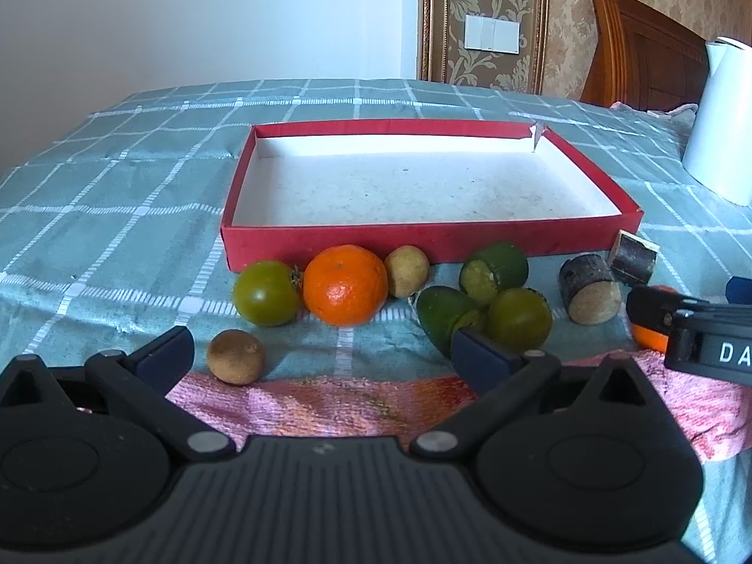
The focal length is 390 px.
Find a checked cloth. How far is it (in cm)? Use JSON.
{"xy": [72, 217], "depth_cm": 30.2}
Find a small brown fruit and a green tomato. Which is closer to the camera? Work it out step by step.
Small brown fruit: at (235, 357), depth ≈ 15.9 cm
Green tomato: at (267, 294), depth ≈ 18.8 cm
Comparison: 15.9 < 18.8
Closer: small brown fruit
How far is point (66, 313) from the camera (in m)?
0.204
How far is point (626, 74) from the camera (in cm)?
86.9
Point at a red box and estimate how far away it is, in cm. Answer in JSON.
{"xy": [439, 241], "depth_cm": 22.5}
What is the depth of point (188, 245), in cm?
26.3
